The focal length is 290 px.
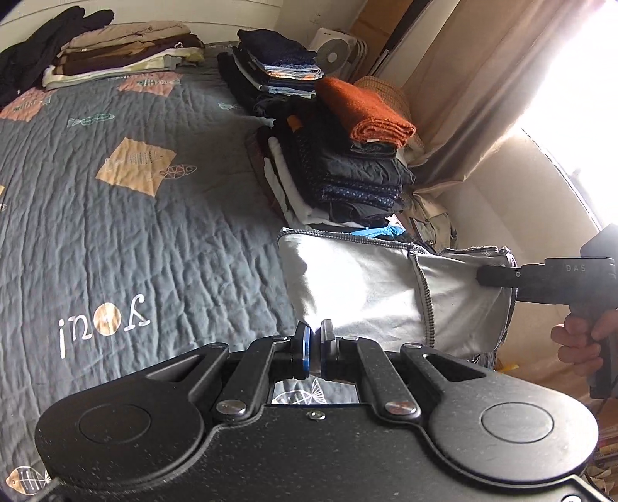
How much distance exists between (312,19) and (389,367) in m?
1.994

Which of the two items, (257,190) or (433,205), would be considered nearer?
(257,190)

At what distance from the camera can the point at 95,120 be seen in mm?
626

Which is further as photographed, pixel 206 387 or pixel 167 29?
pixel 167 29

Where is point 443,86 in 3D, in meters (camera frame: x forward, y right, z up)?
(1.183, 0.644, 0.855)

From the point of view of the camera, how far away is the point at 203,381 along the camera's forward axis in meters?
0.072

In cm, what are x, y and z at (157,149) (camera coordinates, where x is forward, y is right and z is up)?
(67.1, -43.7, 29.0)

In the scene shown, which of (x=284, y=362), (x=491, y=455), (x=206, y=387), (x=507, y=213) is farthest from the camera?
(x=507, y=213)

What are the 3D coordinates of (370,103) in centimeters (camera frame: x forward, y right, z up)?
(59.6, 12.5, 35.0)

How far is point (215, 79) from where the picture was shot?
99.0 centimetres

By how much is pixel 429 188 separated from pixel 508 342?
2.919 ft

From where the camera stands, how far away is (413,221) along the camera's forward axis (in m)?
1.223

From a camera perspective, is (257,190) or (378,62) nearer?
(257,190)

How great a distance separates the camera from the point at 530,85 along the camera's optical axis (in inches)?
30.81

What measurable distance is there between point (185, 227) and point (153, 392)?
0.584 metres

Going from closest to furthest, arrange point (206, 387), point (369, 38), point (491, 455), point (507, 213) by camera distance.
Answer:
1. point (491, 455)
2. point (206, 387)
3. point (507, 213)
4. point (369, 38)

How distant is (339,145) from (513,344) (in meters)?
1.316

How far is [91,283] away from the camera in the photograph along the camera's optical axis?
0.425 meters

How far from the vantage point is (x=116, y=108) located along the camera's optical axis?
0.688m

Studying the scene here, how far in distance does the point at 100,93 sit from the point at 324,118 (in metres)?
0.833

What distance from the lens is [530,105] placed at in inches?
31.88

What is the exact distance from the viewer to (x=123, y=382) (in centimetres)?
6.1

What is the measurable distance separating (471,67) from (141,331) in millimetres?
1587
